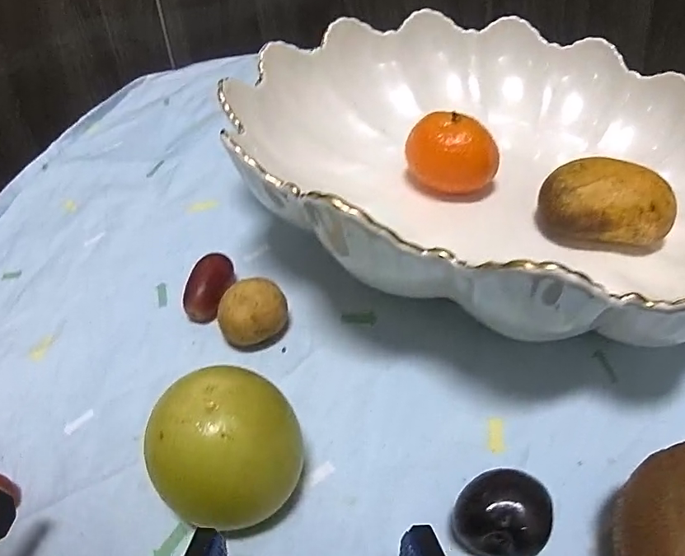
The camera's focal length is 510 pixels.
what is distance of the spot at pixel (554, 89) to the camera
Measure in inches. 12.2 in from the camera.
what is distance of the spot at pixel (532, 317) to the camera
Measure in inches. 5.6 in from the camera.
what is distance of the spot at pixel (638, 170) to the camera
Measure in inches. 8.4 in from the camera.
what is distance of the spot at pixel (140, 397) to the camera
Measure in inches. 7.0 in from the camera.
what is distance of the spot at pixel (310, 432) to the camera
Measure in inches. 6.5 in from the camera.
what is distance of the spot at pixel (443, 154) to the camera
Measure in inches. 9.4 in from the camera.
